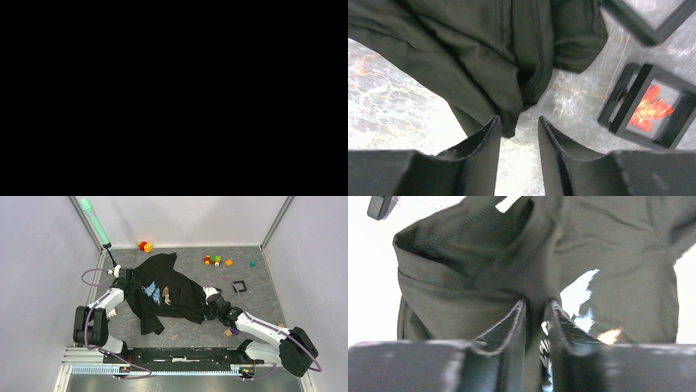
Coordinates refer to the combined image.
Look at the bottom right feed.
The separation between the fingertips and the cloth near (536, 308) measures 2.5 cm.
